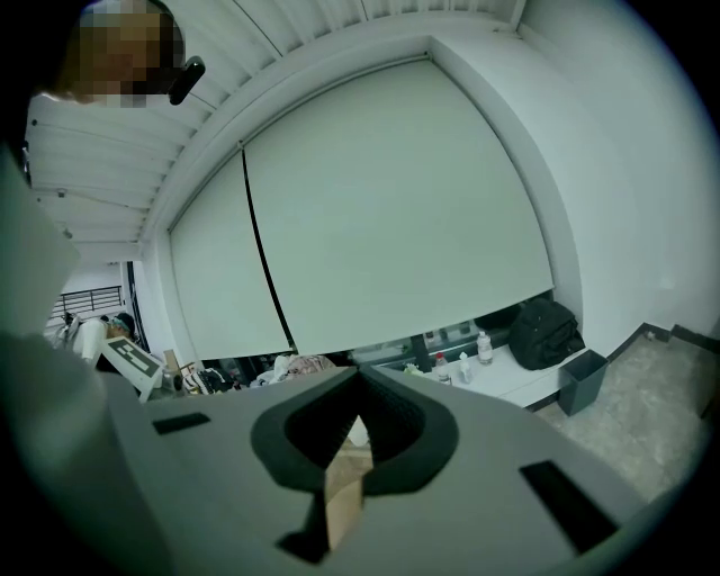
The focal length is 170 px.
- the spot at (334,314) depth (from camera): 102.4 cm.
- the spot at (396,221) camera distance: 87.2 cm.
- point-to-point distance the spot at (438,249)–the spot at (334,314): 70.3 cm.
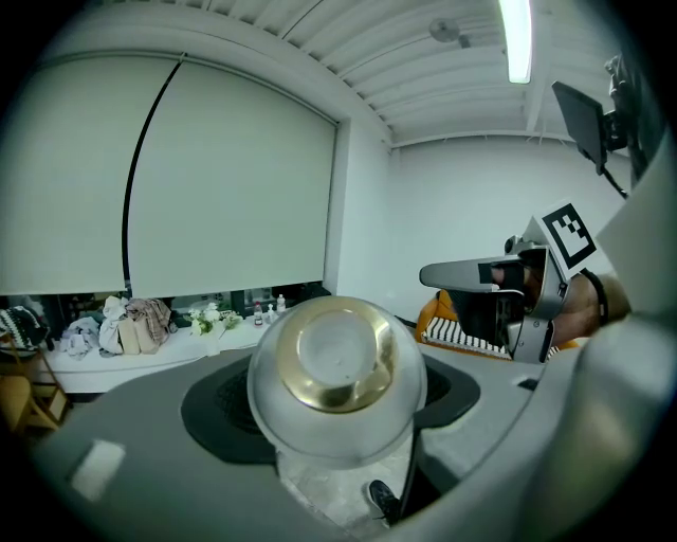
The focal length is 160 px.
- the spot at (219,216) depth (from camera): 98.7 cm.
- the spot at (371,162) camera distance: 184.2 cm.
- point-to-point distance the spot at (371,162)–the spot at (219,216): 186.6 cm.
